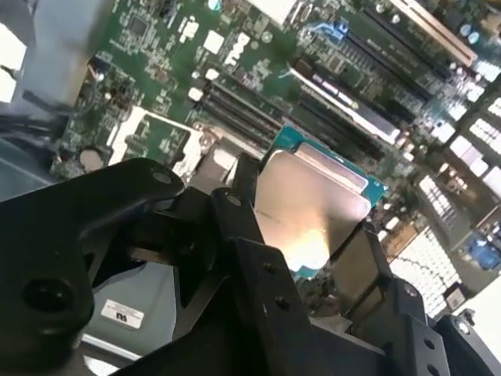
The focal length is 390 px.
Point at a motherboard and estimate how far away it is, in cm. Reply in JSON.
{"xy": [374, 68], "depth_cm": 31.6}
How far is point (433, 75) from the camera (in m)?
0.32
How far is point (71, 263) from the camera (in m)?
0.07
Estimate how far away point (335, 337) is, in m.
0.09
